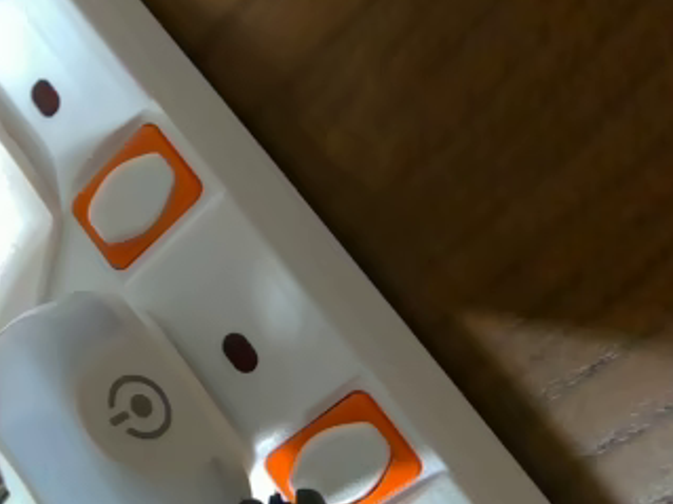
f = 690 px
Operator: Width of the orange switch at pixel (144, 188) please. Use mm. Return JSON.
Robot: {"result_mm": 14}
